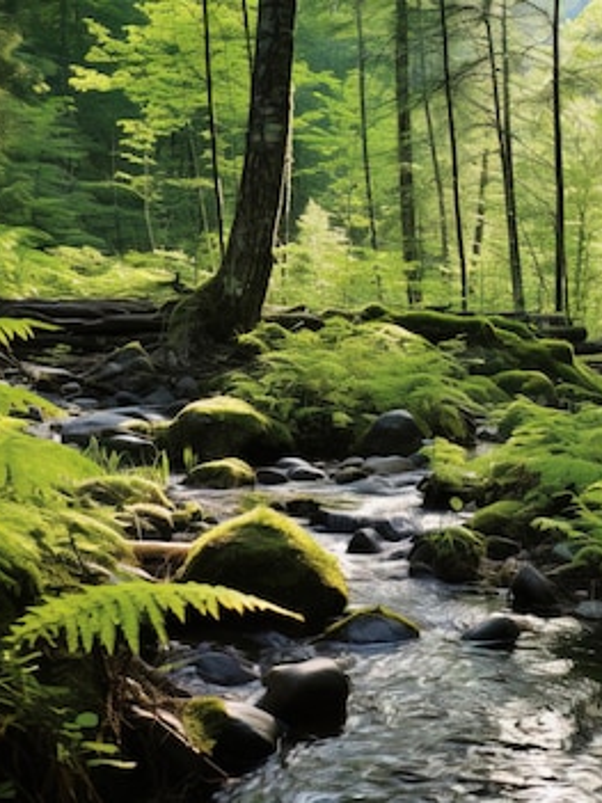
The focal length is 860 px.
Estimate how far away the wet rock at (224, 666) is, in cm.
378.9
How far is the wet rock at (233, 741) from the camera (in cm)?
304.9
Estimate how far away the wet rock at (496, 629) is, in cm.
454.7
